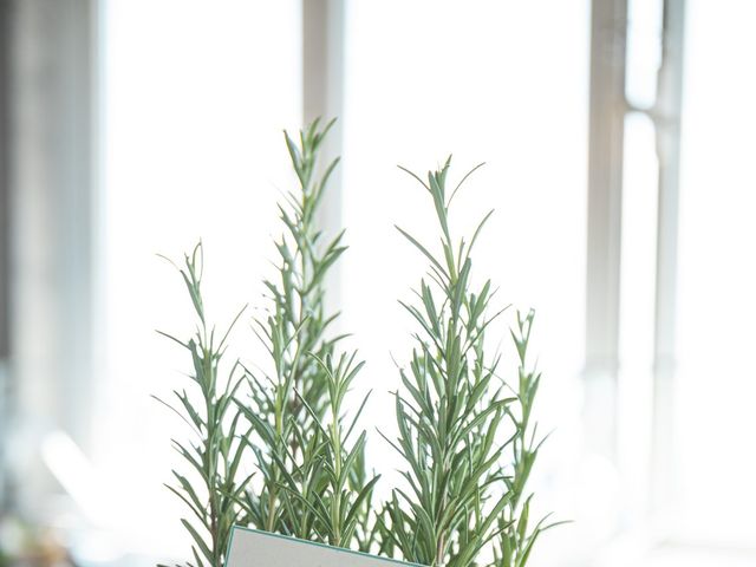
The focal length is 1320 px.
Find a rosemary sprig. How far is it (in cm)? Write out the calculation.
Pixel: (304, 383)
Edge pixels: (300, 135), (311, 539)
Apparent span = sqrt((311 - 300)^2 + (539 - 135)^2) = 404 px
Real span: about 18.0 cm
Depth = focal length * real span / apparent span = 1320 * 18.0 / 404 = 58.8 cm
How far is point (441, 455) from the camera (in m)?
0.540
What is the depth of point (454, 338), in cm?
54.6
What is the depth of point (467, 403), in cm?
54.6
